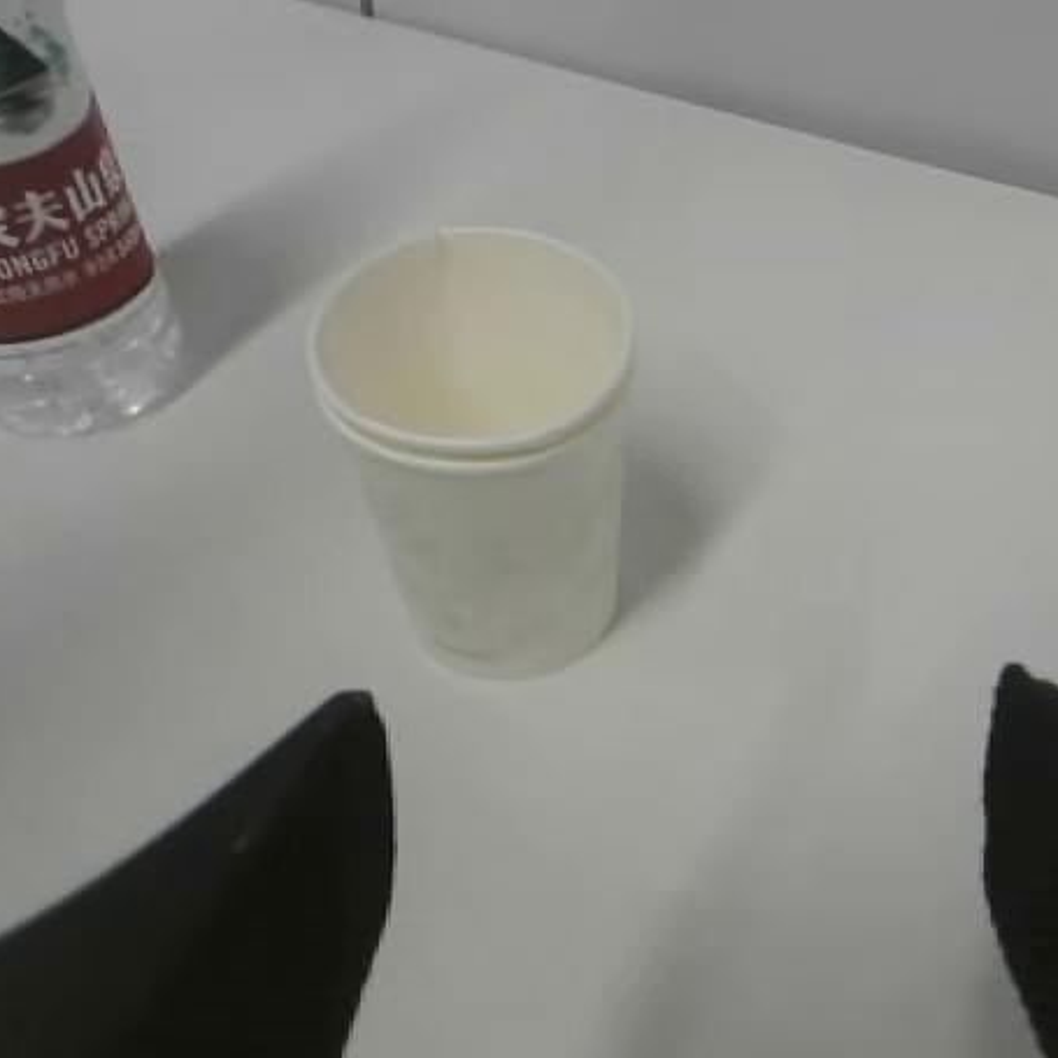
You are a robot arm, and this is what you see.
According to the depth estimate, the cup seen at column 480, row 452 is 0.210 m from the camera.
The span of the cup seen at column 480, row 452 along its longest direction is 0.102 m.
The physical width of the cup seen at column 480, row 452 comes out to 0.055 m.
